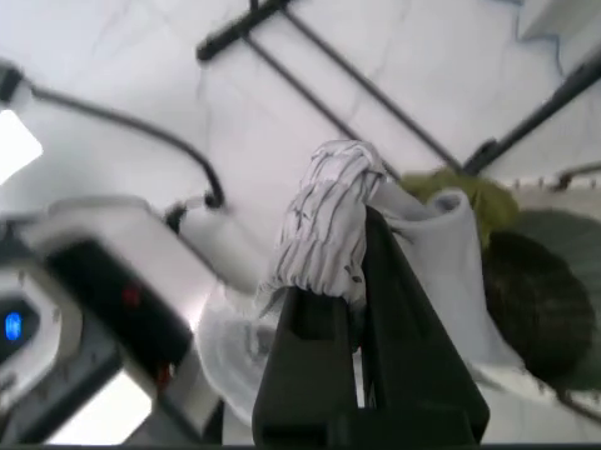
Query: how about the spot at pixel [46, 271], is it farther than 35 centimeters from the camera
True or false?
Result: true
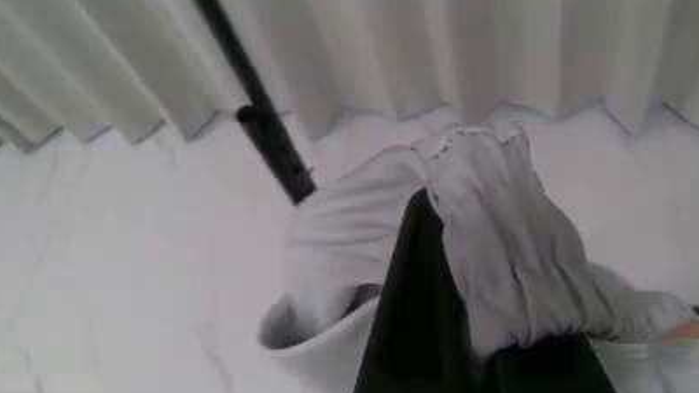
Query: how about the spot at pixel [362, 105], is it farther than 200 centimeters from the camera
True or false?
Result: false
